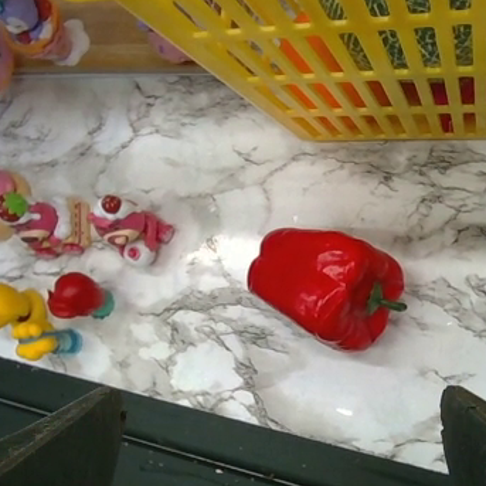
How far do the fingertips need to slide left or right to match up with the yellow duck? No need to be exact. Say it as you would aloud. twenty-two centimetres to the left
Compute the distance along the gripper's forward axis from the finger tips to the yellow duck. No need to be exact. Say it as you would aloud. twenty centimetres
